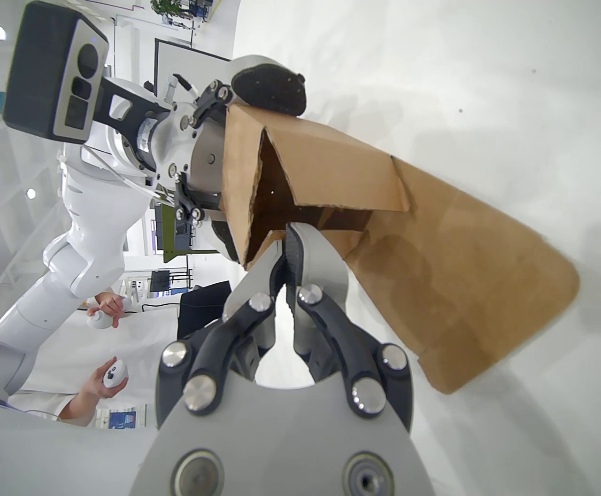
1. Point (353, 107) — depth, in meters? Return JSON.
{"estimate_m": 0.154}
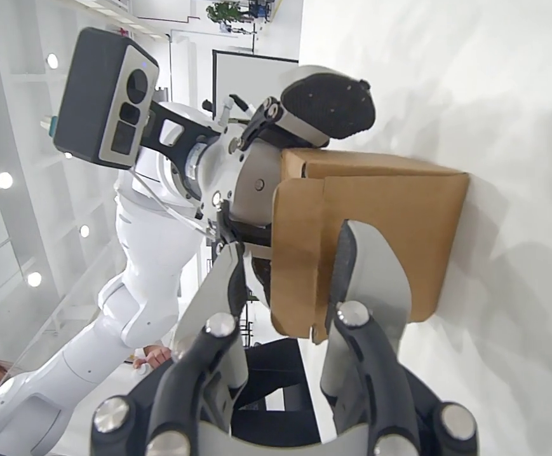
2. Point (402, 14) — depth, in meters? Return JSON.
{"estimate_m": 0.191}
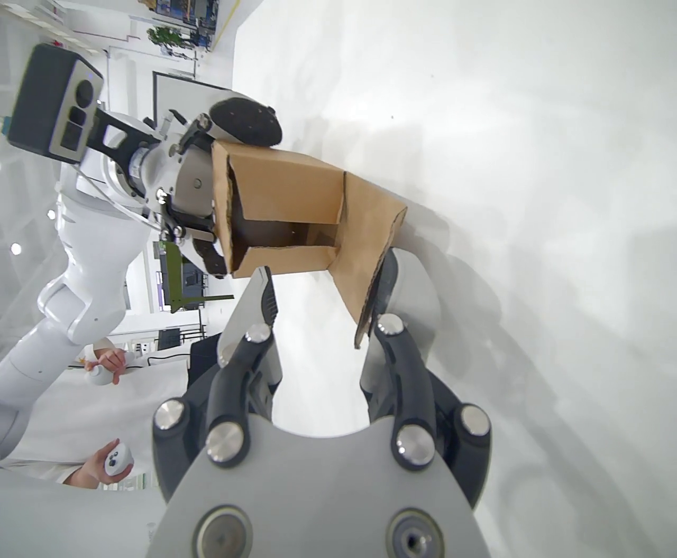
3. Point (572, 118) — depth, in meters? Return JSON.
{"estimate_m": 0.067}
